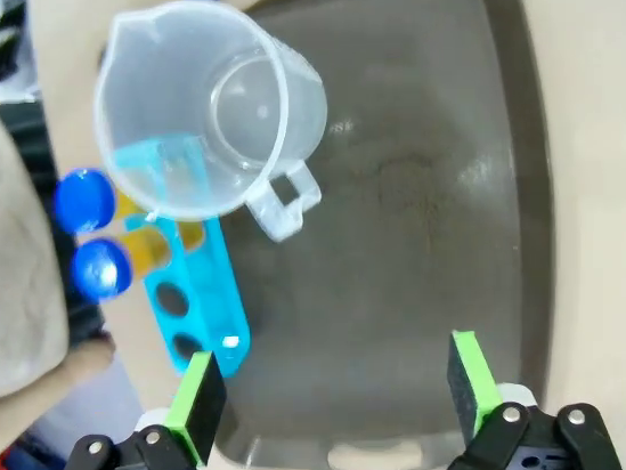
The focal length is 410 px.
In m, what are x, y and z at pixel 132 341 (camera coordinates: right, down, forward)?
(-0.171, 0.101, 0.359)

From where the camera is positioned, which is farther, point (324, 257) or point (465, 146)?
point (324, 257)

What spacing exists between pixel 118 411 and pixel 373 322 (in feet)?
6.270

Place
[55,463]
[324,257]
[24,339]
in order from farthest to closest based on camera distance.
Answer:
[55,463]
[24,339]
[324,257]

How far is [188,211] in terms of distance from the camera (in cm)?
17.4

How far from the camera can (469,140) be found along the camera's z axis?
9.80 inches

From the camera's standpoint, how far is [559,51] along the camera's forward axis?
0.726 feet

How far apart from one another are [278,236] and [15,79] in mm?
1535

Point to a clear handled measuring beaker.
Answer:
(213, 112)

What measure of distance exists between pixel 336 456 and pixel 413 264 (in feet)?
0.647

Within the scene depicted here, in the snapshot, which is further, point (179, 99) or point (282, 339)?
point (282, 339)

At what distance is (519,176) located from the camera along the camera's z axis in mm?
246

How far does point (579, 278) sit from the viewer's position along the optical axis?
0.862 feet

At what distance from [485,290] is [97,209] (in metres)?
0.252

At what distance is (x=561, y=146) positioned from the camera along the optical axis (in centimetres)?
24.0

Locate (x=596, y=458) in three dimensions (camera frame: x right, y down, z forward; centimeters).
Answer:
(6.6, 5.1, 6.9)

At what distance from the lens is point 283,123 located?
0.513 ft

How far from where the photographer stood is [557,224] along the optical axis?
25.6cm

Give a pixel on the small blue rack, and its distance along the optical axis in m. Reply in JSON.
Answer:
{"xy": [197, 312], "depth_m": 0.262}

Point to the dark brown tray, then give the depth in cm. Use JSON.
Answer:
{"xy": [430, 186], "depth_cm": 26.3}
